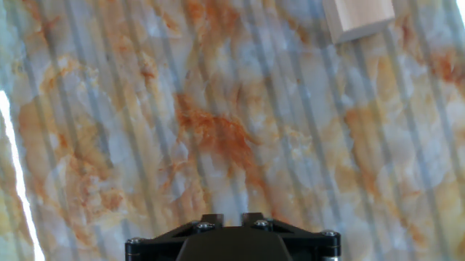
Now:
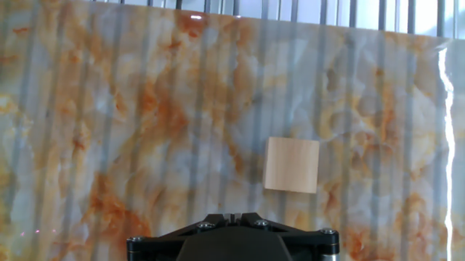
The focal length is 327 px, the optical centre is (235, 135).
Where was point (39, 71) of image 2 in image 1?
[84, 21]
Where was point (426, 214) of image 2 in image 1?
out of view
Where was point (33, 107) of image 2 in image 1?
[92, 57]
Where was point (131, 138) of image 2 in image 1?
[193, 50]
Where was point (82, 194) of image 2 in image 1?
[168, 117]
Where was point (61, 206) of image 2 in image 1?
[154, 135]
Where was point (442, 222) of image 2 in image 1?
out of view
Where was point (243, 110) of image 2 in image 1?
out of view
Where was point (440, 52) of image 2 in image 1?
out of view
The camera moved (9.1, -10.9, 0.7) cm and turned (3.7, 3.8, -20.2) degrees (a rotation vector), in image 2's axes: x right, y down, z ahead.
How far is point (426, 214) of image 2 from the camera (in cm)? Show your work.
Match in image 1: out of view, so can't triangulate
Depth ≈ 42.9 cm
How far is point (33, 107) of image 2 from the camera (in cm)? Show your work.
Match in image 1: (92, 57)
Lens distortion: small
Corrected for the turn = (92, 57) rotated by (-3.7, -3.8, 20.2) degrees = (102, 28)
Shift in y = 28 - 107 = -79 px
Pixels from centre = 28 - 135 = -107 px
Depth = (focal length · move down - pixels from centre · move ahead) / shift = (327 · (-10.9) - (-107) · 0.7) / (-79) = (-3564.3 - (-74.9)) / (-79) = -3489.4 / (-79) = 44.2 cm
